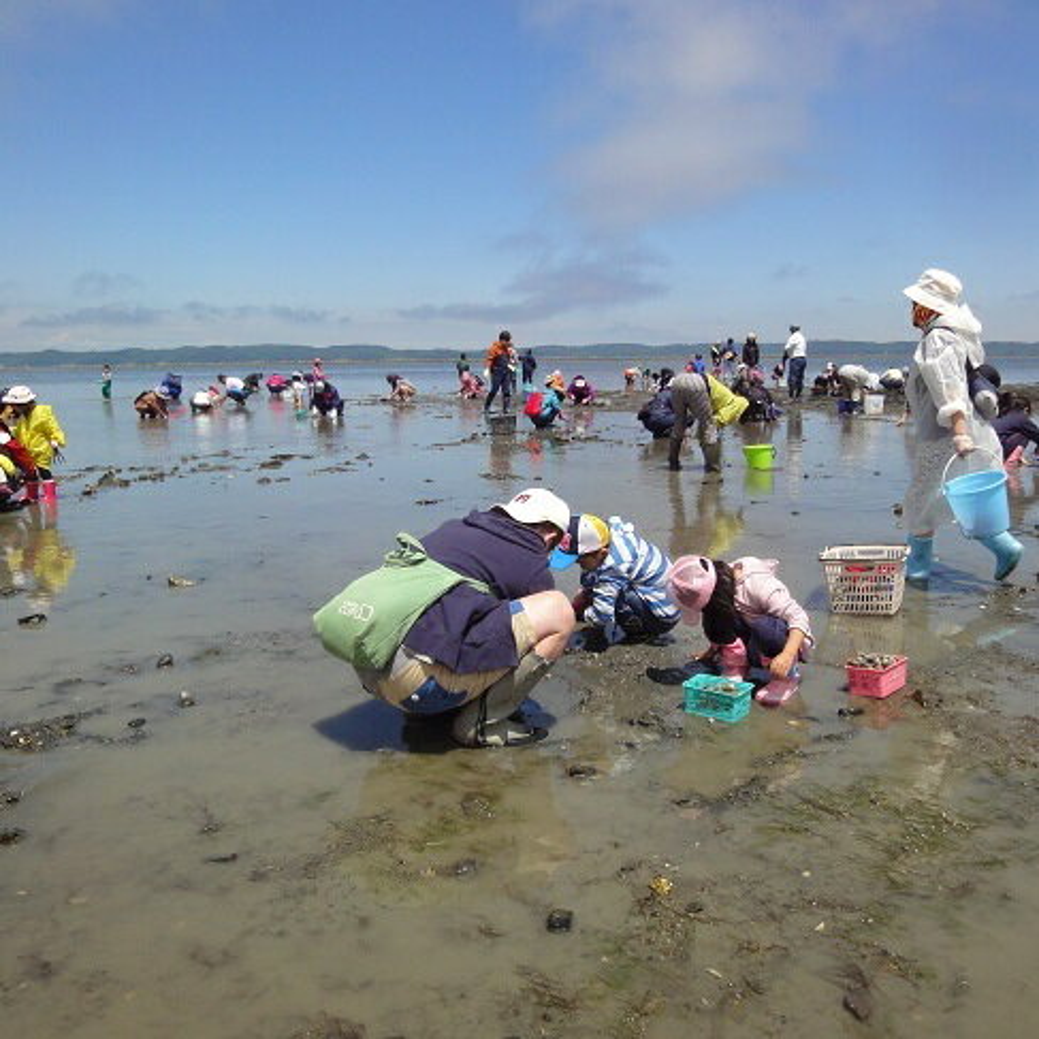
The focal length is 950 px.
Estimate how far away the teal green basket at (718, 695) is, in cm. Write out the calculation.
Endpoints: (682, 692), (751, 704)
Actual span ≈ 36.2 cm
Span in pixels = √((751 - 682)² + (704 - 692)²) = 70 px
Depth = focal length · actual span / span in pixels = 950 · 36.2 / 70 = 491.3 cm
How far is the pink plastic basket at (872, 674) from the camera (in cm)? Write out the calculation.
Endpoints: (845, 677), (908, 677)
Actual span ≈ 33.7 cm
Span in pixels = 908 - 845 = 63 px
Depth = focal length · actual span / span in pixels = 950 · 33.7 / 63 = 508.2 cm
